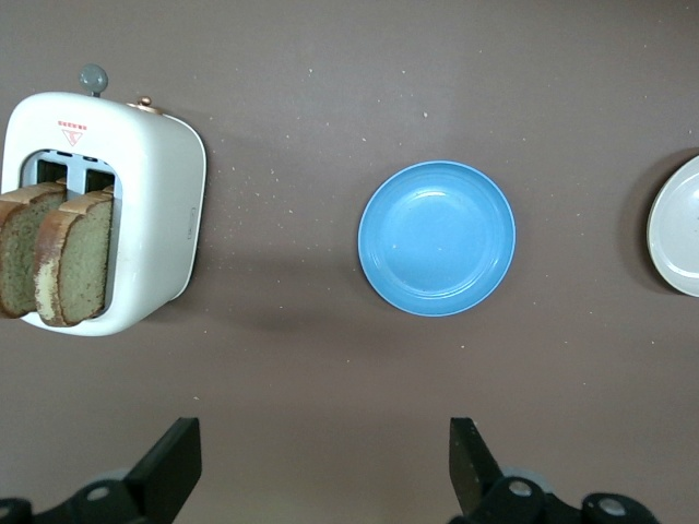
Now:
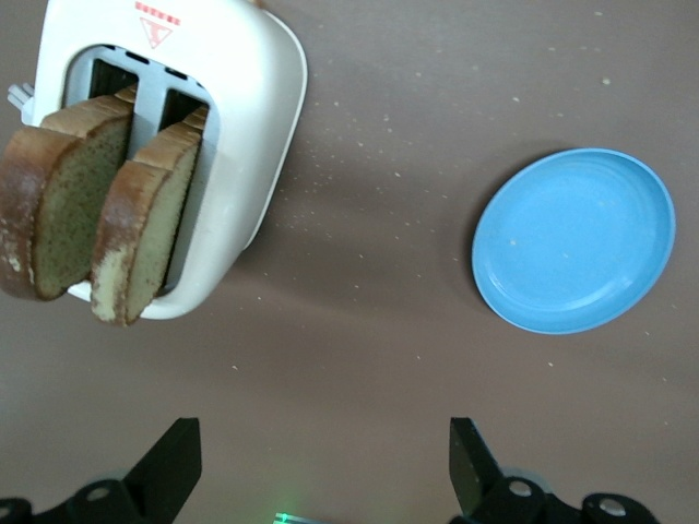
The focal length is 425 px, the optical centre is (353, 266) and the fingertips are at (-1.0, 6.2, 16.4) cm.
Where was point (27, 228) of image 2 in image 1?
out of view
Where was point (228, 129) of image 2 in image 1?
[127, 187]
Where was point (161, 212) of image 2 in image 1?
[81, 243]
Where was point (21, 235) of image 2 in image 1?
out of view
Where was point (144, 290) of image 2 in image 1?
[80, 303]
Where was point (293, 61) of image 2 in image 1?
[183, 142]
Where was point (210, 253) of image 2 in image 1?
[131, 276]
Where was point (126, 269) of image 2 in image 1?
[55, 276]
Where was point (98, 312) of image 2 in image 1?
[43, 313]
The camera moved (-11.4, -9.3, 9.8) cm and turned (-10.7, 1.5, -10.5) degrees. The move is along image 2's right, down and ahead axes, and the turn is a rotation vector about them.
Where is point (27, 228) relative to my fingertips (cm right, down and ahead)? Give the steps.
Same point in image 1: out of view, so can't triangulate
Estimated depth ≈ 19.3 cm
Right of the camera ≈ -15.0 cm
Down from the camera ≈ -1.8 cm
Offset = (right, down, depth) − fingertips = (-15.0, -1.8, 19.3) − (-1.0, 6.2, 16.4) = (-14.0, -8.0, 2.9) cm
Would closing now pinch that exact spot? no
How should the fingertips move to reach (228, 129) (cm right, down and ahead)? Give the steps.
Same point in image 1: (127, 187)
Lens distortion: small
Without the rotation = (127, 187) rotated by (10.7, -1.5, 10.5) degrees = (125, 54)
Disparity in x = 125 − 228 = -103 px
Pixels from centre = 125 − 353 = -228 px
Depth = (focal length × move right − pixels from centre × move ahead) / disparity = (425 × (-11.4) − (-228) × 9.8) / (-103) = (-4845 − (-2234.4)) / (-103) = -2610.6 / (-103) = 25.3 cm
Right of the camera = (x − centre x) × depth / focal length = (228 − 353) × 25.3 / 425 = -7.4 cm
Down from the camera = (y − centre y) × depth / focal length = (129 − 266) × 25.3 / 425 = -8.2 cm
Offset = (right, down, depth) − fingertips = (-7.4, -8.2, 25.3) − (-1.0, 6.2, 16.4) = (-6.4, -14.4, 8.9) cm
Would closing now pinch that exact spot? no
